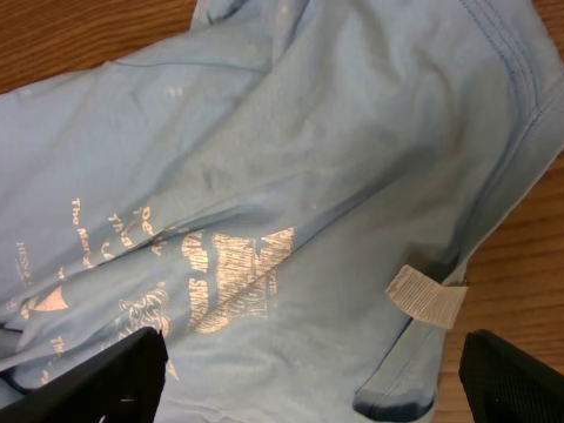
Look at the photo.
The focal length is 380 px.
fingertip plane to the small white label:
10.6 cm
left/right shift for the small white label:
right by 6.5 cm
